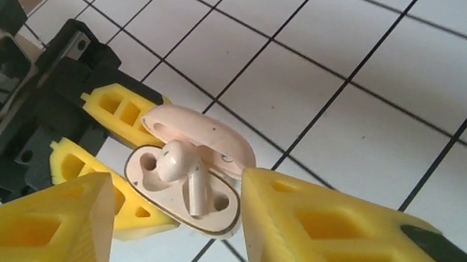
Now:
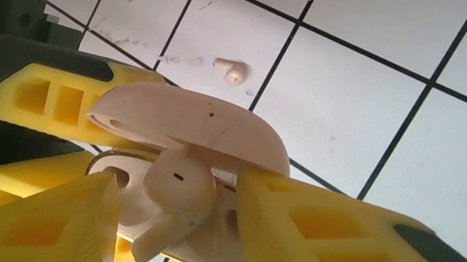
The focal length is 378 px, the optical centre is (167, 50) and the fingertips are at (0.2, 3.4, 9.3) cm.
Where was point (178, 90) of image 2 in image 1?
[198, 114]
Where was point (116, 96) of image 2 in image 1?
[163, 109]
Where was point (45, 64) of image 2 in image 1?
[123, 85]
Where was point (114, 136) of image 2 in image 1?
[153, 137]
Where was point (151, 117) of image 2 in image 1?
[180, 124]
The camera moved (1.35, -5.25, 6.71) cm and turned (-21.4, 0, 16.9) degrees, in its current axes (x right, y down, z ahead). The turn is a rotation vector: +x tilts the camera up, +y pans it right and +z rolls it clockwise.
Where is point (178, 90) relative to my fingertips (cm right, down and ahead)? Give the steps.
Match in image 1: (198, 114)
Lens distortion: small
Corrected for the turn = (198, 114) rotated by (21.4, 0, -16.9) degrees = (195, -39)
Parallax in y = -39 − 90 = -129 px
Pixels from centre = -39 − 50 = -89 px
Depth = (focal length × move down − pixels from centre × move ahead) / parallax = (378 × (-5.25) − (-89) × 6.71) / (-129) = (-1984.5 − (-597.19)) / (-129) = -1387.31 / (-129) = 10.8 cm
Right of the camera = (x − centre x) × depth / focal length = (178 − 167) × 10.8 / 378 = 0.3 cm
Down from the camera = (y − centre y) × depth / focal length = (90 − 50) × 10.8 / 378 = 1.1 cm
From the fingertips = (right, down, depth) − fingertips = (0.3, 1.1, 10.8) − (0.2, 3.4, 9.3) = (0.1, -2.3, 1.5) cm
Would the fingertips close on that exact spot? no
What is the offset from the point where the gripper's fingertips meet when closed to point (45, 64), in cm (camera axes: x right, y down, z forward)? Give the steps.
Match in image 1: (123, 85)
Lens distortion: small
Corrected for the turn = (123, 85) rotated by (21.4, 0, -16.9) degrees = (113, -45)
Parallax in y = -45 − 64 = -109 px
Pixels from centre = -45 − 50 = -95 px
Depth = (focal length × move down − pixels from centre × move ahead) / parallax = (378 × (-5.25) − (-95) × 6.71) / (-109) = (-1984.5 − (-637.45)) / (-109) = -1347.05 / (-109) = 12.4 cm
Right of the camera = (x − centre x) × depth / focal length = (45 − 167) × 12.4 / 378 = -4.0 cm
Down from the camera = (y − centre y) × depth / focal length = (64 − 50) × 12.4 / 378 = 0.5 cm
From the fingertips = (right, down, depth) − fingertips = (-4.0, 0.5, 12.4) − (0.2, 3.4, 9.3) = (-4.2, -2.9, 3.1) cm
Would the fingertips close on that exact spot? no
